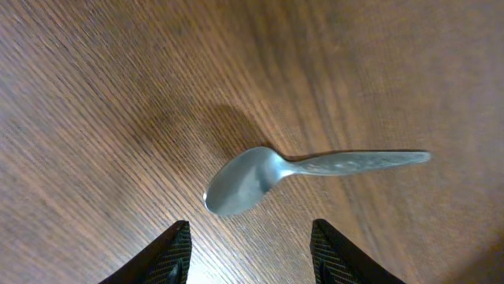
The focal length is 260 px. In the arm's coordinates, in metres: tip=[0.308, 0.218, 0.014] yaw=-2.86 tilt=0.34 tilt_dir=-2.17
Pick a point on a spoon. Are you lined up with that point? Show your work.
Spoon: pixel (257, 169)
Going straight down, the gripper lands at: (236, 200)
Offset right in the picture ≈ 0.010 m
Offset up in the picture ≈ 0.015 m
Picture right, in the arm's axes = (cos(yaw), sin(yaw)) = (cos(-2.86), sin(-2.86)) = (-0.961, -0.278)
Picture up, in the arm's axes = (-sin(yaw), cos(yaw)) = (0.278, -0.961)
Move = offset right · picture right + offset up · picture up = 0.010 · (-0.961, -0.278) + 0.015 · (0.278, -0.961) = (-0.005, -0.017) m
Target = tip + move = (0.308, 0.218) + (-0.005, -0.017) = (0.303, 0.201) m
Distance to move = √((-0.005)² + (-0.017)²) = 0.018 m
Lined up (within 0.02 m)? 0.018 < 0.02, so yes
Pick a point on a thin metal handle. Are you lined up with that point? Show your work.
Thin metal handle: pixel (342, 164)
Going straight down, the gripper lands at: (236, 200)
Offset right in the picture ≈ 0.057 m
Offset up in the picture ≈ 0.013 m
Picture right, in the arm's axes = (cos(yaw), sin(yaw)) = (cos(-2.86), sin(-2.86)) = (-0.961, -0.278)
Picture up, in the arm's axes = (-sin(yaw), cos(yaw)) = (0.278, -0.961)
Move = offset right · picture right + offset up · picture up = 0.057 · (-0.961, -0.278) + 0.013 · (0.278, -0.961) = (-0.051, -0.028) m
Target = tip + move = (0.308, 0.218) + (-0.051, -0.028) = (0.257, 0.190) m
Distance to move = √((-0.051)² + (-0.028)²) = 0.058 m
Lined up (within 0.02 m)? 0.058 ≥ 0.02, so no
